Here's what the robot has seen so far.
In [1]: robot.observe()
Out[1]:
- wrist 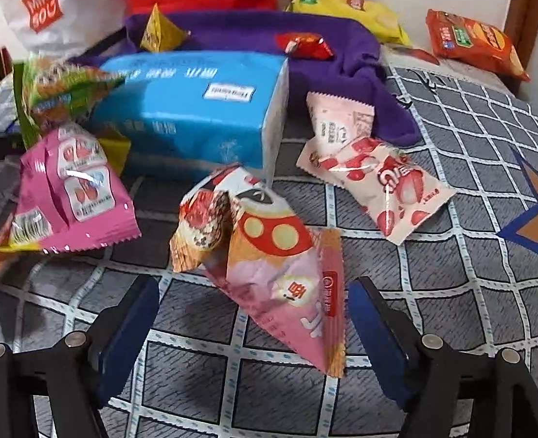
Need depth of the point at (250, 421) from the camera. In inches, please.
About 4.2 inches
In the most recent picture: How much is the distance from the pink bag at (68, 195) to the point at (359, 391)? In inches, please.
About 6.3 inches
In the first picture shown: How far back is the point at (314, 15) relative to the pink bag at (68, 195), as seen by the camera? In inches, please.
About 8.1 inches
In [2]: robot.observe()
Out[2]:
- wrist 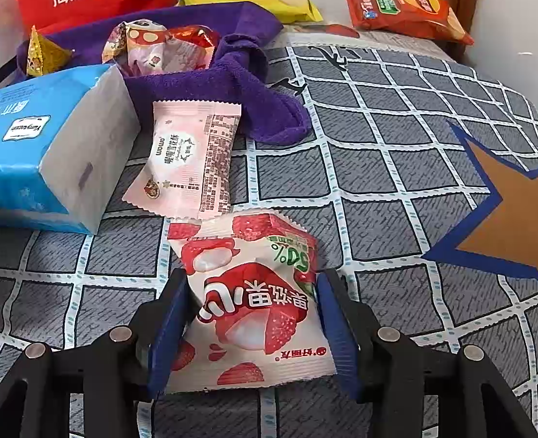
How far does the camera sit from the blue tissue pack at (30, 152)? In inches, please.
About 3.6 inches
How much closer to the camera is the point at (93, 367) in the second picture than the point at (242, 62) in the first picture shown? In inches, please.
4.5 inches
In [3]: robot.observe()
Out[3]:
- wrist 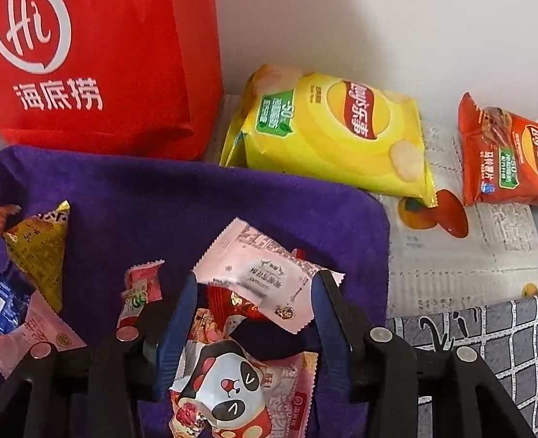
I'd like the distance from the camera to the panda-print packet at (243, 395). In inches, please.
About 4.9 inches
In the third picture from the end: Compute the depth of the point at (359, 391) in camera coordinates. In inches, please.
About 4.4 inches
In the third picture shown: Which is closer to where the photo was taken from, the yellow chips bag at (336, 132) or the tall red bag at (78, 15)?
The tall red bag
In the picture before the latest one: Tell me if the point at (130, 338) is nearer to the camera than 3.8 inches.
Yes
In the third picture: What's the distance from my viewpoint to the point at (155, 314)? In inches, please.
About 3.3 inches
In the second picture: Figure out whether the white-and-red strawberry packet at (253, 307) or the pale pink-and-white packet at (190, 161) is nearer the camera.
The white-and-red strawberry packet
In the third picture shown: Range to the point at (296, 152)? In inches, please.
About 8.7 inches
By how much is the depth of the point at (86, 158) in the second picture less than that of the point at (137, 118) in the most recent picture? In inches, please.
2.6 inches
